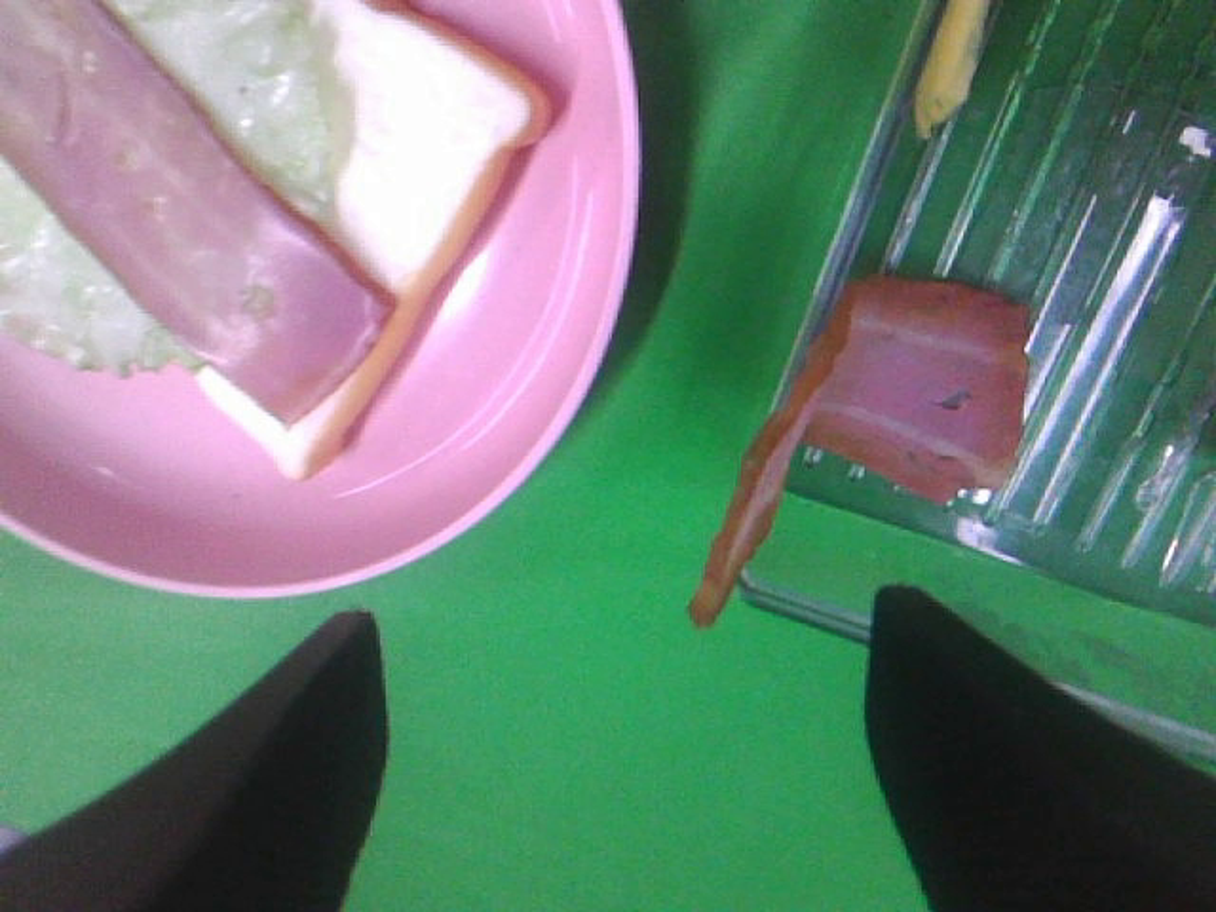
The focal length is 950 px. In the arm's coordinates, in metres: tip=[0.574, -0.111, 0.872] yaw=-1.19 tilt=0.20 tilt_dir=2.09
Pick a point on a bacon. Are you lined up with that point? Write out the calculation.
Bacon: at (103, 133)
Where the gripper would land: (696, 365)
Gap right in the picture ~ -0.135 m
Gap up in the picture ~ 0.050 m
Picture right, in the arm's axes = (cos(yaw), sin(yaw)) = (cos(-1.19), sin(-1.19)) = (0.372, -0.928)
Picture up, in the arm's axes = (-sin(yaw), cos(yaw)) = (0.928, 0.372)
Move = gap right * picture right + gap up * picture up = -0.135 * (0.372, -0.928) + 0.050 * (0.928, 0.372) = (-0.004, 0.144) m
Target = tip + move = (0.574, -0.111) + (-0.004, 0.144) = (0.570, 0.033) m
Distance to move = sqrt((-0.004)**2 + 0.144**2) = 0.144 m
Lined up (within 0.02 m)? 0.144 >= 0.02, so no
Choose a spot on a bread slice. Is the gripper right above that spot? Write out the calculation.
Bread slice: at (445, 113)
Where the gripper would land: (696, 365)
Gap right in the picture ~ -0.056 m
Gap up in the picture ~ 0.058 m
Picture right, in the arm's axes = (cos(yaw), sin(yaw)) = (cos(-1.19), sin(-1.19)) = (0.372, -0.928)
Picture up, in the arm's axes = (-sin(yaw), cos(yaw)) = (0.928, 0.372)
Move = gap right * picture right + gap up * picture up = -0.056 * (0.372, -0.928) + 0.058 * (0.928, 0.372) = (0.033, 0.074) m
Target = tip + move = (0.574, -0.111) + (0.033, 0.074) = (0.607, -0.037) m
Distance to move = sqrt(0.033**2 + 0.074**2) = 0.081 m
Lined up (within 0.02 m)? 0.081 >= 0.02, so no
